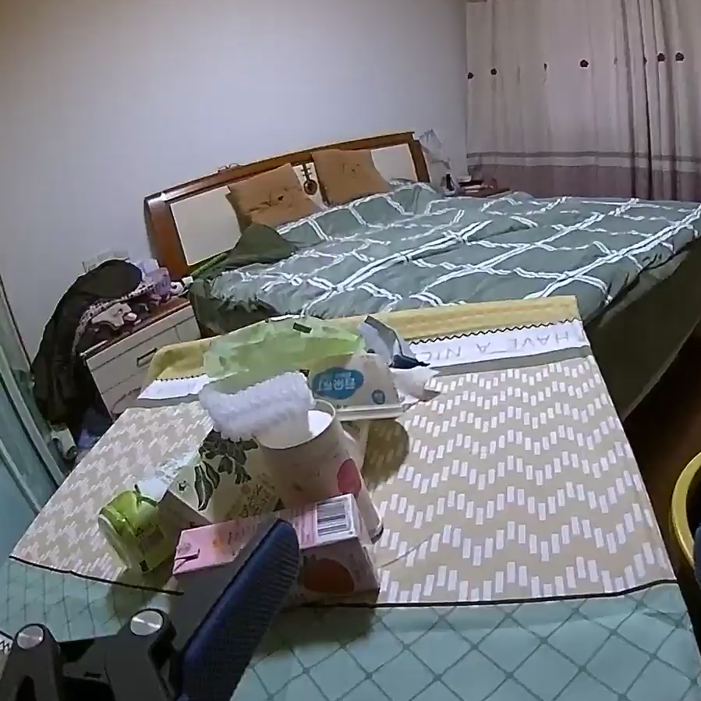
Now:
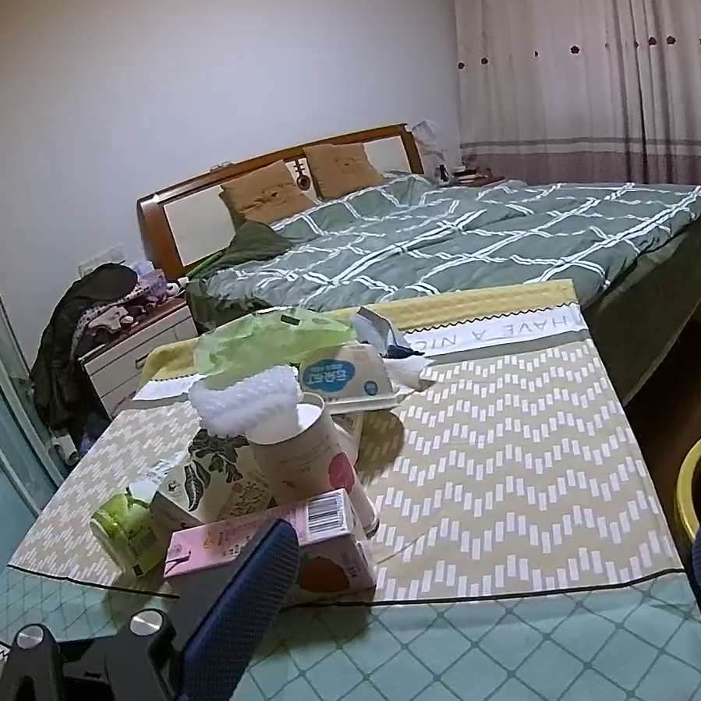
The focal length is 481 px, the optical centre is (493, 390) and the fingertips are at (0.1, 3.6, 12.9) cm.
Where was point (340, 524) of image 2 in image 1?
[347, 527]
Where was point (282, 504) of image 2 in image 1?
[289, 506]
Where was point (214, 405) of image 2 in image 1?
[227, 410]
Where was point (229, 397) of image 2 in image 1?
[242, 402]
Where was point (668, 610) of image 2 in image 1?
[660, 618]
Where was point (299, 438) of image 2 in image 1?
[309, 444]
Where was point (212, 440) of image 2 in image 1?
[222, 442]
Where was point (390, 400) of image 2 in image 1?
[395, 409]
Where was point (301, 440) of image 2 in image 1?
[311, 446]
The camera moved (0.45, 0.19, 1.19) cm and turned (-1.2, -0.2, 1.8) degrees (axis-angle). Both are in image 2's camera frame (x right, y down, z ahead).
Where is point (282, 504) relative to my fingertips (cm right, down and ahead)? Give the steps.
In image 1: (289, 506)
Lens distortion: too large to triangulate
Depth ≈ 27.3 cm
Right of the camera ≈ -13.2 cm
Down from the camera ≈ 7.1 cm
Offset = (right, down, depth) - fingertips = (-13.2, 7.1, 27.3) - (0.1, 3.6, 12.9) = (-13.3, 3.5, 14.4) cm
Between the fingers? no
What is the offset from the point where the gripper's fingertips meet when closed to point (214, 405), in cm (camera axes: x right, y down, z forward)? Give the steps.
In image 1: (227, 410)
Lens distortion: too large to triangulate
Depth ≈ 24.7 cm
Right of the camera ≈ -16.3 cm
Down from the camera ≈ 0.9 cm
Offset = (right, down, depth) - fingertips = (-16.3, 0.9, 24.7) - (0.1, 3.6, 12.9) = (-16.4, -2.7, 11.8) cm
Between the fingers? no
